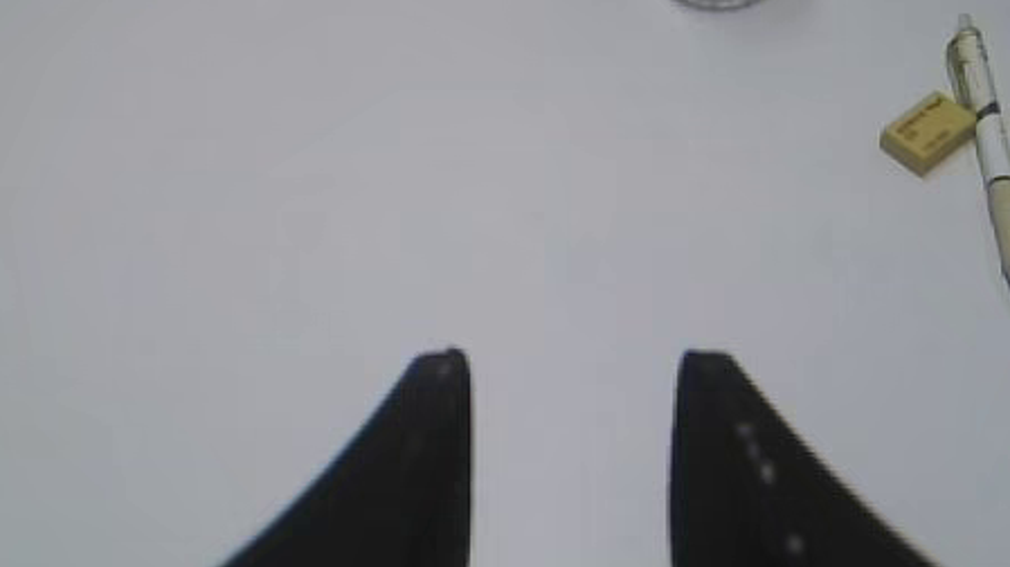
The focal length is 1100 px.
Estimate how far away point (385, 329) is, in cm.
40.4
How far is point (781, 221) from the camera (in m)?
0.42
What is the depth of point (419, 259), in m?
0.42
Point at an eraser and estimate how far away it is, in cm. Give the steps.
Position in the image: (936, 124)
Edges: (911, 110), (946, 153)
Apparent size = √((946 − 911)² + (153 − 110)²) = 55 px
True size ≈ 2.2 cm
Distance = focal length × true size ÷ apparent size = 1100 × 2.2 ÷ 55 = 44.0 cm
